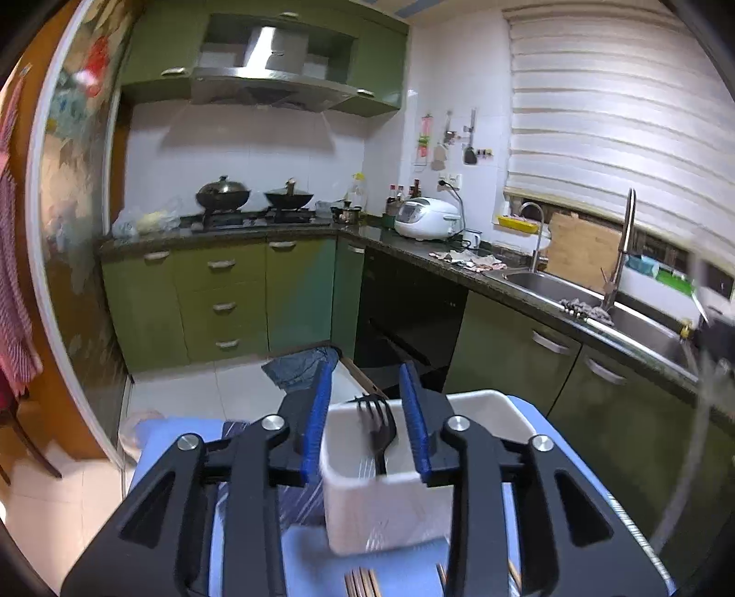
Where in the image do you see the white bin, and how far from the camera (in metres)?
(391, 510), 0.142 metres

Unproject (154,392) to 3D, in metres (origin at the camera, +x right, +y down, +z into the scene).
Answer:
(-1.136, 0.496, 1.161)

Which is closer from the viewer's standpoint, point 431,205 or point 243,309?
point 431,205

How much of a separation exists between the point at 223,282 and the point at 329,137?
1.295m

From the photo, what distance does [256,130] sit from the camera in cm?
151.5

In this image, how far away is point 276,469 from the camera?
0.065 meters

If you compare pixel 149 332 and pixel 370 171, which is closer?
pixel 149 332

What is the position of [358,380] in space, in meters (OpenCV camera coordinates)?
(-0.034, 0.455, 1.574)

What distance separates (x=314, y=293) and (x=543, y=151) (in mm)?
1473

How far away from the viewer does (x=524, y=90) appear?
1.004 meters

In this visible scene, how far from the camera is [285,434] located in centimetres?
7.8

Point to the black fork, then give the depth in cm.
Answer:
(380,425), 17.7 cm

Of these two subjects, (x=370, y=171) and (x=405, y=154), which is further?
(x=370, y=171)

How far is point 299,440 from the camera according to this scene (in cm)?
7.7

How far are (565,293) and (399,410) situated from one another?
0.937 m

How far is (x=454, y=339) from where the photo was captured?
0.935 meters

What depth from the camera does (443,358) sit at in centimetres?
99.0

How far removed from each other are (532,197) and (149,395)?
2235 millimetres

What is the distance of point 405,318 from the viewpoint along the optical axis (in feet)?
3.758
